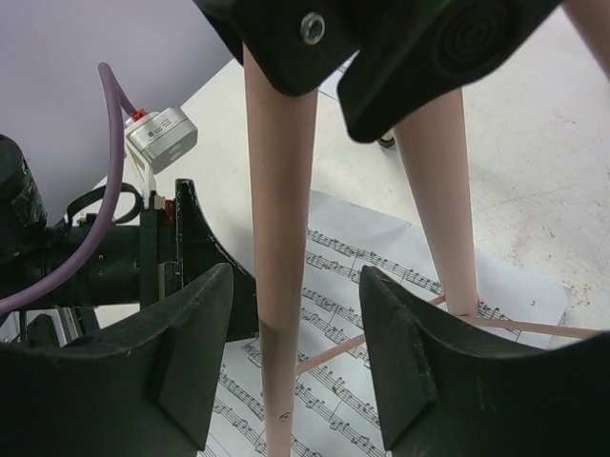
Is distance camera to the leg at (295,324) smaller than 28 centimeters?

yes

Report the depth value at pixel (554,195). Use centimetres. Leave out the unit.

28.6

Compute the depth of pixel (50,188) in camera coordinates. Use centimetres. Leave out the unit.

56.3

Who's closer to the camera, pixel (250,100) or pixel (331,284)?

pixel (250,100)

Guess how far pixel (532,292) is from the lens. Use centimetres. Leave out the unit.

26.2

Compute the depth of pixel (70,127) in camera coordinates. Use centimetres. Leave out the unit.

52.9

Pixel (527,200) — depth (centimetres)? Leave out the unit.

29.2

